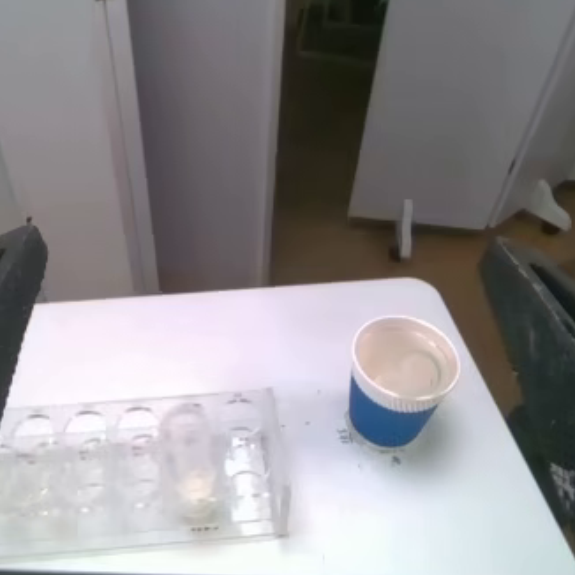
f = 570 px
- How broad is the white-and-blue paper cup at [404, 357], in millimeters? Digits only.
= 71
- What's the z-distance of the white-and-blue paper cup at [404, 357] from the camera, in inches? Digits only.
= 16.5
